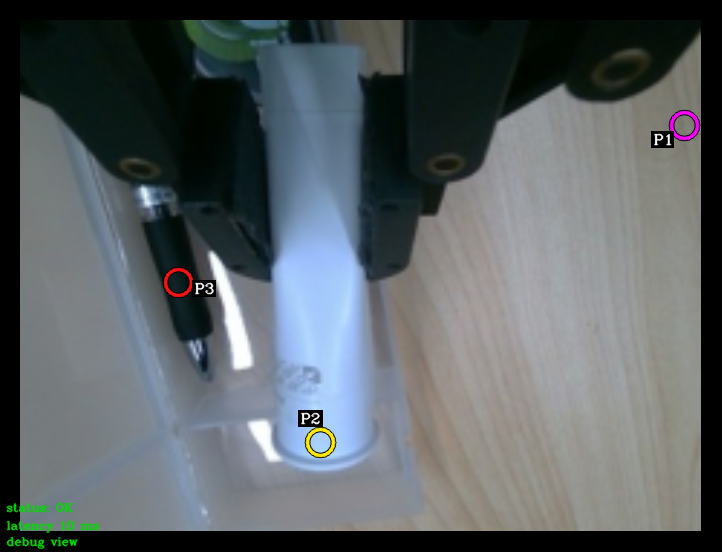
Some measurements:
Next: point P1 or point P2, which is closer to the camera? point P2
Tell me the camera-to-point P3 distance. about 136 mm
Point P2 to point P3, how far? about 76 mm
